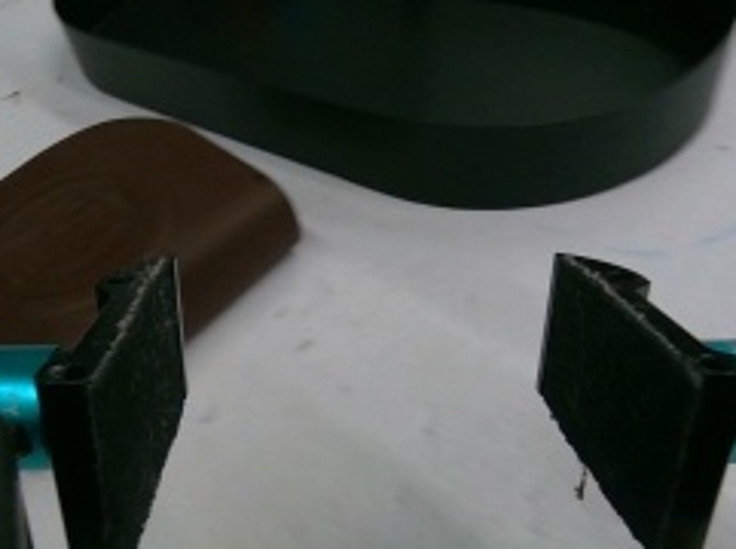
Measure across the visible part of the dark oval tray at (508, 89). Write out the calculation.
Real span ≈ 22.7 cm
Edge pixels: (111, 91), (710, 91)
Apparent span = 710 - 111 = 599 px
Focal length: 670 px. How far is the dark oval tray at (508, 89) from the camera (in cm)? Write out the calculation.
Distance = focal length · real span / apparent span = 670 · 22.7 / 599 = 25.4 cm
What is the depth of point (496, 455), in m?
0.15
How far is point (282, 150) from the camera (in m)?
0.24
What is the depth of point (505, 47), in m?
0.27
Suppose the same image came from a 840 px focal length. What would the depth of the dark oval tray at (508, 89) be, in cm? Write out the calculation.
Distance = focal length · real span / apparent span = 840 · 22.7 / 599 = 31.8 cm
